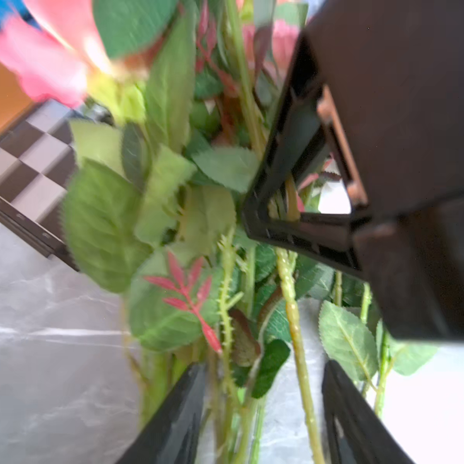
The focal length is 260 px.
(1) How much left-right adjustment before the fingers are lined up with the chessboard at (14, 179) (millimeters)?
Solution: left 240
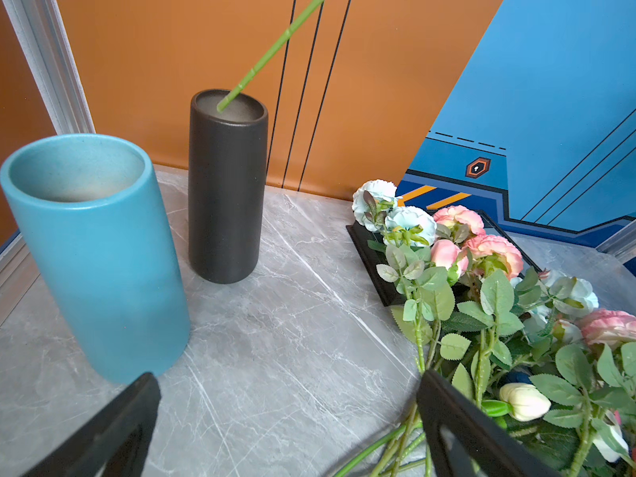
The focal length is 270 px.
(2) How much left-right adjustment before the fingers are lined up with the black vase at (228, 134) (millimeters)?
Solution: left 54
